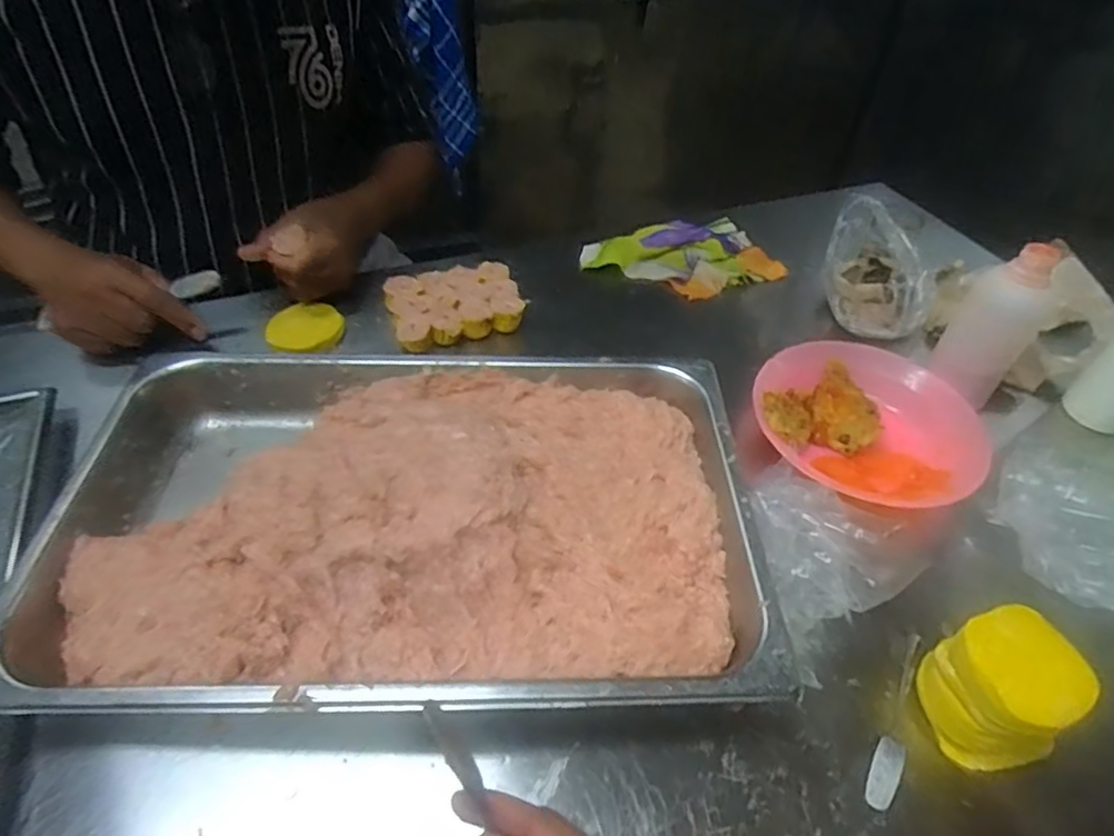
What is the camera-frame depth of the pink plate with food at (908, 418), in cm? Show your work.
Opposite edges: (756, 374), (987, 476)
True span across the line of sight ≈ 25.2 cm
Span in pixels = √((987 - 756)² + (476 - 374)²) = 253 px
Focal length ≈ 660 px
Distance = focal length × true span / span in pixels = 660 × 25.2 / 253 = 65.7 cm
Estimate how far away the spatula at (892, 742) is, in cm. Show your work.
Opposite edges: (919, 637), (869, 805)
True span across the line of sight ≈ 12.7 cm
Span in pixels = √((919 - 869)² + (805 - 637)²) = 175 px
Distance = focal length × true span / span in pixels = 660 × 12.7 / 175 = 47.9 cm
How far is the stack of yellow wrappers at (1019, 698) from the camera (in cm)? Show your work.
Opposite edges: (939, 748), (1072, 643)
True span across the line of sight ≈ 11.8 cm
Span in pixels = √((1072 - 939)² + (748 - 643)²) = 169 px
Distance = focal length × true span / span in pixels = 660 × 11.8 / 169 = 46.1 cm
